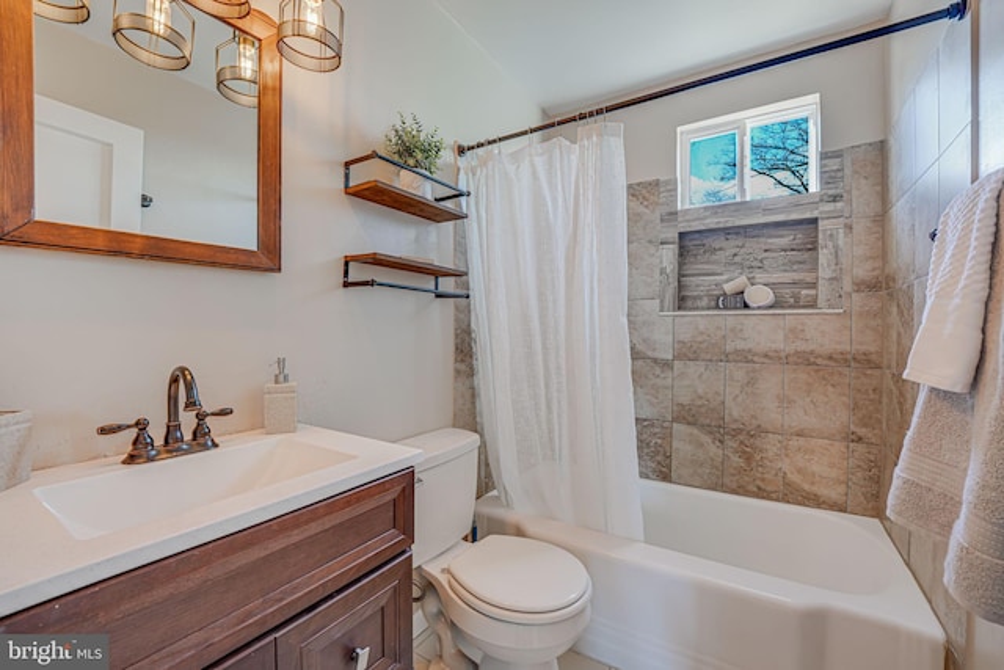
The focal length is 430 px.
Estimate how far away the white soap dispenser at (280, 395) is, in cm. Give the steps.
Edge pixels: (280, 356), (280, 433)
Actual span ≈ 20.7 cm
Apparent span = 433 − 356 = 77 px
Distance = focal length × actual span ÷ apparent span = 430 × 20.7 ÷ 77 = 115.6 cm
